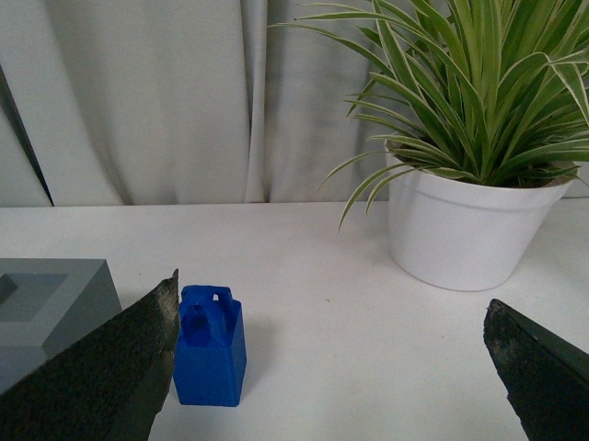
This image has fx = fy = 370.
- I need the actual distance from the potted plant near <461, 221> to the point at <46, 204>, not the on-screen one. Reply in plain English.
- The direct distance between the potted plant near <461, 221> and the point at <46, 204> works out to 58.5 centimetres.
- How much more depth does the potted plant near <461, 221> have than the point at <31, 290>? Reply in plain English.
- The depth gap between the point at <31, 290> and the farther potted plant near <461, 221> is 5.8 centimetres.
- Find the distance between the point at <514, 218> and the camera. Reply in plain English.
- The point at <514, 218> sits 33.2 centimetres from the camera.
